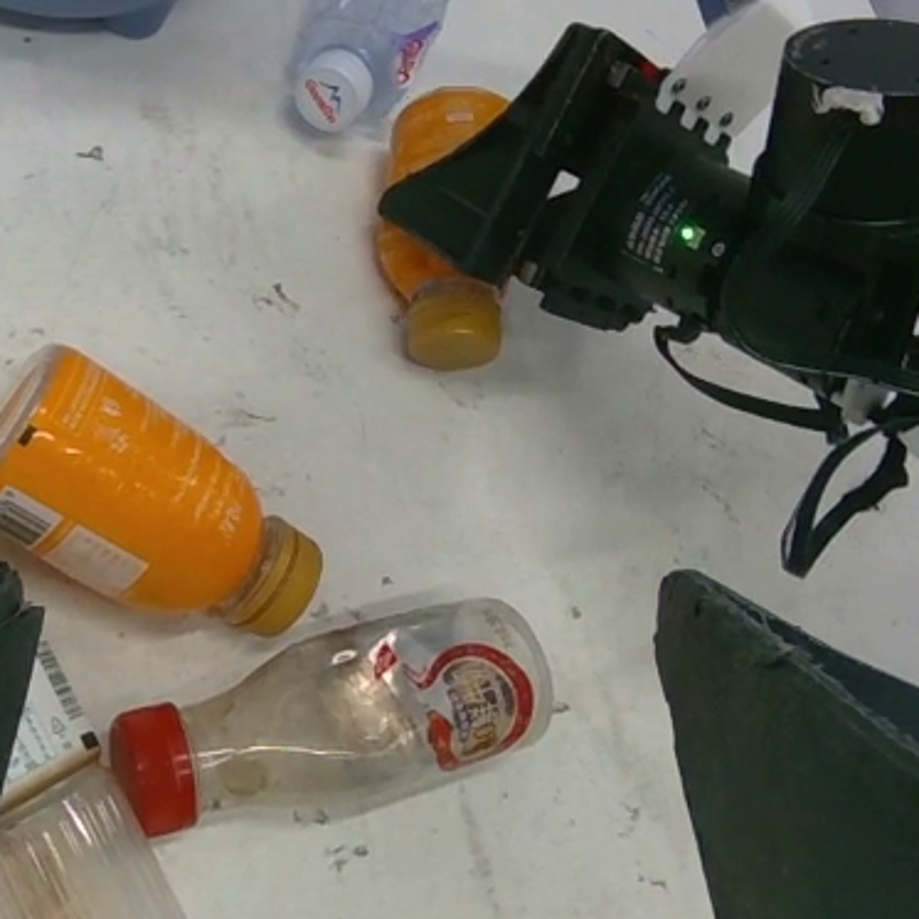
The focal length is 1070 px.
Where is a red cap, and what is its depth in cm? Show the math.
Pixel: (153, 769)
Edges: (135, 711), (171, 831)
Span in the image = sqrt((171 - 135)^2 + (831 - 711)^2) = 125 px
Real span ≈ 3.8 cm
Distance from the camera = focal length * real span / span in the image = 1070 * 3.8 / 125 = 32.5 cm
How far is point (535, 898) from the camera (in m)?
0.41
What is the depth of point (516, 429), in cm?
49.0
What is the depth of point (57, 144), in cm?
43.0
